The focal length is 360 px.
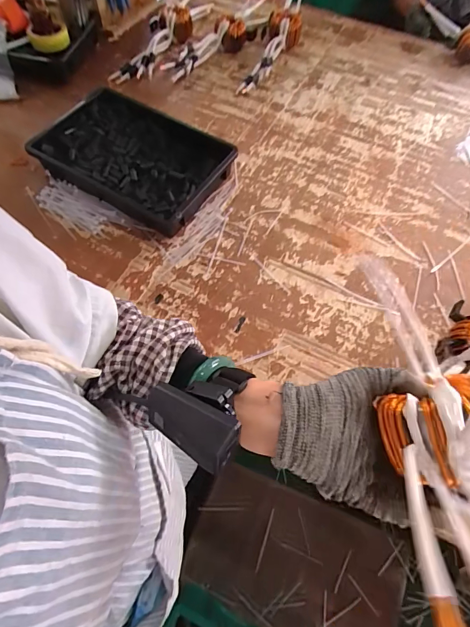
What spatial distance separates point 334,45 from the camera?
1.069 meters

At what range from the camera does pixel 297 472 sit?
263mm

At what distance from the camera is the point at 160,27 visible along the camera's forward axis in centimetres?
109.9

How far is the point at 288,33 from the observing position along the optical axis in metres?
1.004

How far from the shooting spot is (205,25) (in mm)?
1181

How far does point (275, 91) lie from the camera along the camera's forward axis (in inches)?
38.24

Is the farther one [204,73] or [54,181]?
[204,73]

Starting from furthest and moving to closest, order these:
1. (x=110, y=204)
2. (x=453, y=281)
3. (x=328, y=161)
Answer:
(x=328, y=161), (x=110, y=204), (x=453, y=281)

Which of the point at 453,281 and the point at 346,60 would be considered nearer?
the point at 453,281

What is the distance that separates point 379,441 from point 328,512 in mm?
867

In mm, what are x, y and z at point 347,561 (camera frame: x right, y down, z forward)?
(300, 662, 968)

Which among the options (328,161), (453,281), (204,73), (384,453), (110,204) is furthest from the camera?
(204,73)

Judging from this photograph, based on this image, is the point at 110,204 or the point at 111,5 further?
the point at 111,5

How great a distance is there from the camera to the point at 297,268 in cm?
70.5

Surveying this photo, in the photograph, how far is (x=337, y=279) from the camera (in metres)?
0.693

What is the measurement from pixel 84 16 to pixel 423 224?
106.2cm

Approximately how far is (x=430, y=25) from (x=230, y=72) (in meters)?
0.610

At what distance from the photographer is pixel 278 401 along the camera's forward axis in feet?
0.899

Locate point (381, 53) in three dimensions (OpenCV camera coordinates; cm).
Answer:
(42.7, -75.6, 105.9)

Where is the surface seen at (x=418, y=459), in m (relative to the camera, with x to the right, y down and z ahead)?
(0.118, 0.093, 0.233)

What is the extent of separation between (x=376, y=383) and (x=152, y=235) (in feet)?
1.873

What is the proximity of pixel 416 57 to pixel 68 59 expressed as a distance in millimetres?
961

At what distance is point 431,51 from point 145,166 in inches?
35.31
